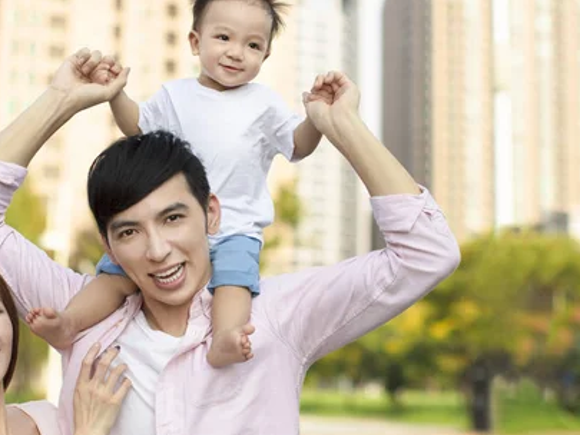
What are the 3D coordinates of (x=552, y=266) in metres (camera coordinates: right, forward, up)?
(7.48, 26.63, -1.41)

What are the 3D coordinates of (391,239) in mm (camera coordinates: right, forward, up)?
(200, 1830, -44)

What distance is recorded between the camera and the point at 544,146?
72.9 metres

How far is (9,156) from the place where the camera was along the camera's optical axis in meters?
1.94

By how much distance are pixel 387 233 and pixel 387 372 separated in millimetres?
29687

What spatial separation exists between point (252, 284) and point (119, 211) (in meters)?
0.31

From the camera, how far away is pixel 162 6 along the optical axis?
4509 centimetres

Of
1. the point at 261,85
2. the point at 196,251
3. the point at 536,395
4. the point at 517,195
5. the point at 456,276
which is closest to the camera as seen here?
the point at 196,251

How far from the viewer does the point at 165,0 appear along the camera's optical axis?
1786 inches

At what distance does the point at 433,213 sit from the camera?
1817mm

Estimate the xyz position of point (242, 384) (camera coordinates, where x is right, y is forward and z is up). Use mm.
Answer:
(-94, 1842, -331)

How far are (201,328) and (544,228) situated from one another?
6275 centimetres

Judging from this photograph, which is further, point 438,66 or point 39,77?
point 438,66

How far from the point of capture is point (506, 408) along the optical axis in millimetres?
30978

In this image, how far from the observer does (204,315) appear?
1947mm

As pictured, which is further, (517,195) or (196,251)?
(517,195)

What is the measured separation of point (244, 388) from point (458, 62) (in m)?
74.3

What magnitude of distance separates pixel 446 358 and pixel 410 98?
5416 centimetres

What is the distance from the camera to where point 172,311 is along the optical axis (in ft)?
6.41

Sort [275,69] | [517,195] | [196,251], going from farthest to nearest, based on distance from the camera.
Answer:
[517,195]
[275,69]
[196,251]

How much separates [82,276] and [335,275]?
2.00 feet

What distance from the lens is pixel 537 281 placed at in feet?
88.5

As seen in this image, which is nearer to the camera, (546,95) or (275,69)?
(275,69)
